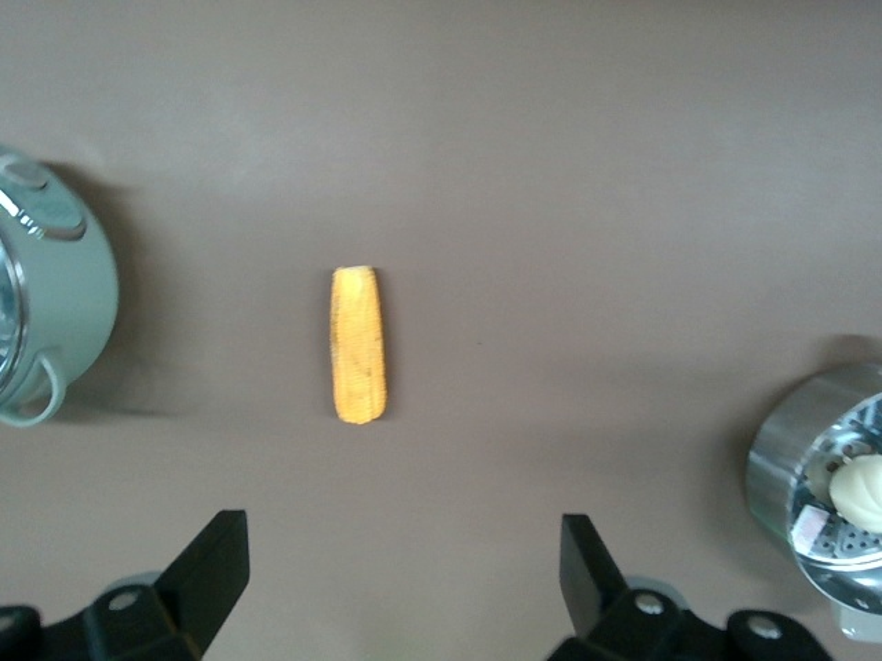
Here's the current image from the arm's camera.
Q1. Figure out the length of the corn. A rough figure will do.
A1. 15 cm

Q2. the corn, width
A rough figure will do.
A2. 5 cm

